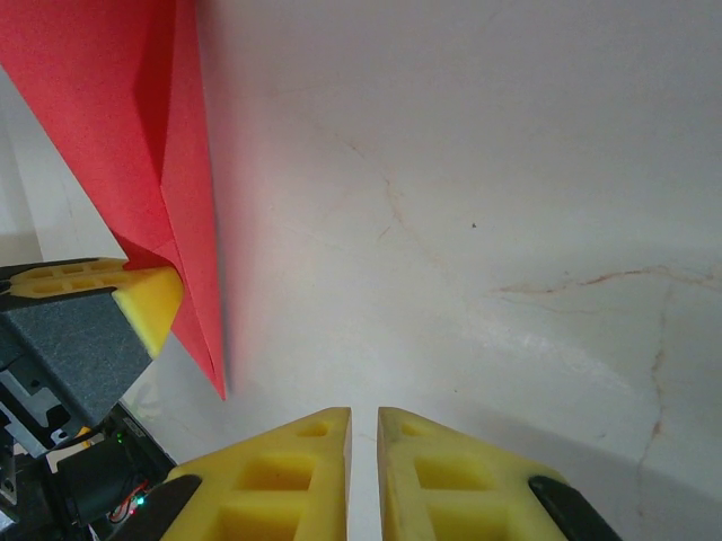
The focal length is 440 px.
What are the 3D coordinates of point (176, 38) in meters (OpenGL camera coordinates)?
(-0.071, 0.090, -0.171)

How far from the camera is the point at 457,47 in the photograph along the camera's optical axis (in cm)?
10.5

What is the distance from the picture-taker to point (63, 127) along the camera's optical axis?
0.164 m

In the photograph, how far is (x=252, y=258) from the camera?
19.7cm

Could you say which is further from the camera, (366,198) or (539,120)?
(366,198)

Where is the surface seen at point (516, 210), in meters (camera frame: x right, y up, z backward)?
(0.037, 0.014, -0.105)

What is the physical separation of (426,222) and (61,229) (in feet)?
1.550

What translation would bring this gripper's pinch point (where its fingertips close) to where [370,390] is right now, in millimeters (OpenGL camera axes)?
(3, -10, -67)

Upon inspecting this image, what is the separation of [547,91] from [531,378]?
0.069 m

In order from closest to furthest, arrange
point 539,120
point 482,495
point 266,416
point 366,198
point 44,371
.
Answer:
1. point 482,495
2. point 539,120
3. point 366,198
4. point 44,371
5. point 266,416

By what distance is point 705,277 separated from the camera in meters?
0.082

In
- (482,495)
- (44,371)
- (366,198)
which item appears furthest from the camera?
(44,371)

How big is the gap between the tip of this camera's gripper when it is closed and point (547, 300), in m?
0.052

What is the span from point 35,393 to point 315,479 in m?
0.155

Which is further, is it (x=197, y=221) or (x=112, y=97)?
(x=197, y=221)

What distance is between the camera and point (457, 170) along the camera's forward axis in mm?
114

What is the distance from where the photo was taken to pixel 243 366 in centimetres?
23.2

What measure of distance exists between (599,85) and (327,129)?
0.081 metres

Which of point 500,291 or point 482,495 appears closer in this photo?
point 482,495

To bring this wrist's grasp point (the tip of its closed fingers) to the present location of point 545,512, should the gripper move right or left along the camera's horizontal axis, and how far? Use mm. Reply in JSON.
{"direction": "right", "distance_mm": 22}

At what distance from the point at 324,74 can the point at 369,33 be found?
22 millimetres

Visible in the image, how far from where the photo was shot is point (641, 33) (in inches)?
3.15

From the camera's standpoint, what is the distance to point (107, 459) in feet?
1.306

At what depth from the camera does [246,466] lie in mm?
70

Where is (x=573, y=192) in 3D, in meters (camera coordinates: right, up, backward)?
(0.046, 0.017, -0.095)

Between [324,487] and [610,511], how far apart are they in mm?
86

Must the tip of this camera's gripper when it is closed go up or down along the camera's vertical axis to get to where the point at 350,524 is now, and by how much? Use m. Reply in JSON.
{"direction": "down", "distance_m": 0.079}
